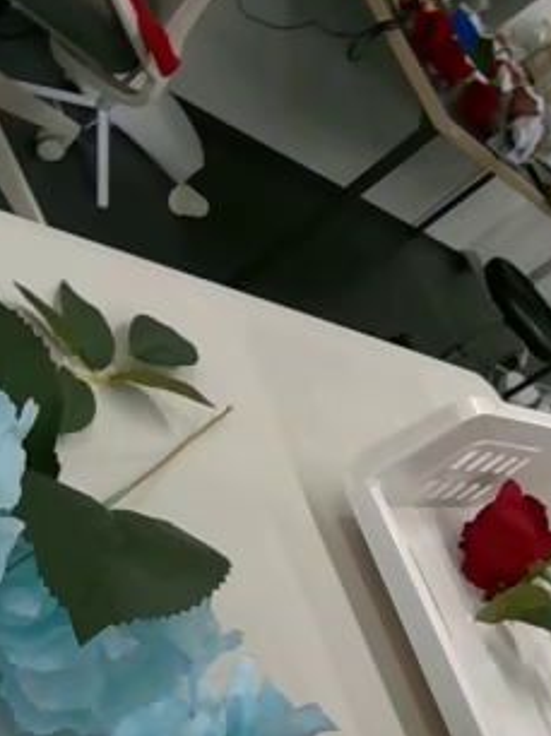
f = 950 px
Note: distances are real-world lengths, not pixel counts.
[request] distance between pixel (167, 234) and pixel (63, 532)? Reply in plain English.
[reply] Measured point to point, pixel (167, 234) and pixel (63, 532) are 2.00 m apart.
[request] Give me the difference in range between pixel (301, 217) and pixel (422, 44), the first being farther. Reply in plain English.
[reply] Subtracting the depth of pixel (422, 44) from that of pixel (301, 217) gives 0.97 m.
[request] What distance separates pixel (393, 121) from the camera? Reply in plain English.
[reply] From the viewpoint of this photo, pixel (393, 121) is 3.09 m away.
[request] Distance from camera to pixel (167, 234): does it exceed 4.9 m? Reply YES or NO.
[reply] NO
